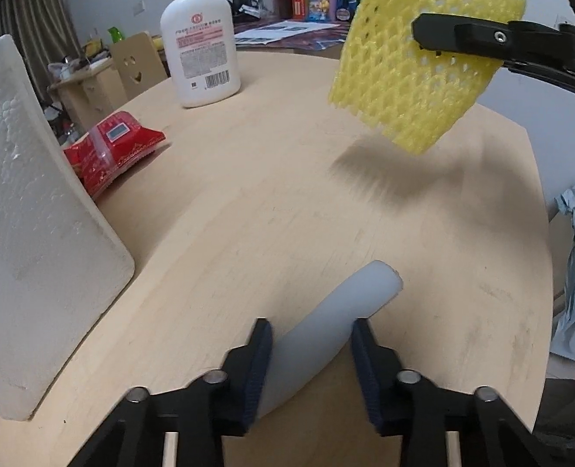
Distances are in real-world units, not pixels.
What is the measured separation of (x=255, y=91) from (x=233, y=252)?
237 millimetres

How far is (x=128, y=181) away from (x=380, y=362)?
0.240 metres

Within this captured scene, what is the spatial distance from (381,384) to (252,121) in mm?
249

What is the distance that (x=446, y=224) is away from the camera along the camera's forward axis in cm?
15.6

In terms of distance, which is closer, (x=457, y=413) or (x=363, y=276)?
(x=457, y=413)

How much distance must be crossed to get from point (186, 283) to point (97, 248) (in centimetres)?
5.6

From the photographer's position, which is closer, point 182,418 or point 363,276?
point 182,418

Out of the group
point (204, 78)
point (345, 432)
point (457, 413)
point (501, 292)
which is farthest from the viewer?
point (204, 78)

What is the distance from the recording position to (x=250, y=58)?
1.350 ft

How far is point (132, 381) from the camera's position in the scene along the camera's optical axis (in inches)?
4.36

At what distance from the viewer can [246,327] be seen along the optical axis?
0.127 m

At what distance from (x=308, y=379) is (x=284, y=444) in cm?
3.3

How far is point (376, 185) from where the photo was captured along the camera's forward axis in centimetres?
18.1

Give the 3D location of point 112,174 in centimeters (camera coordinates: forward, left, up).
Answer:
(19.7, 15.5, 5.5)

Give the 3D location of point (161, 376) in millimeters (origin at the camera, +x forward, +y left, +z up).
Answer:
(113, 66, -71)

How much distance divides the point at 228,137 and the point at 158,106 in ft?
0.578

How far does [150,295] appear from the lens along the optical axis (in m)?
0.142

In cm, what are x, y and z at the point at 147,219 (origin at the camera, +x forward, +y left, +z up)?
(17.9, 10.3, 1.2)

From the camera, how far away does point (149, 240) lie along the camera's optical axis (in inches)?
6.58

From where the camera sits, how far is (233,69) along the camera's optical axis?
0.272m

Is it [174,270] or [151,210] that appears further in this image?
[151,210]

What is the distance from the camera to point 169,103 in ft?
1.022

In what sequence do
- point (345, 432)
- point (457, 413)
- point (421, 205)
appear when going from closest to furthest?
point (457, 413), point (345, 432), point (421, 205)
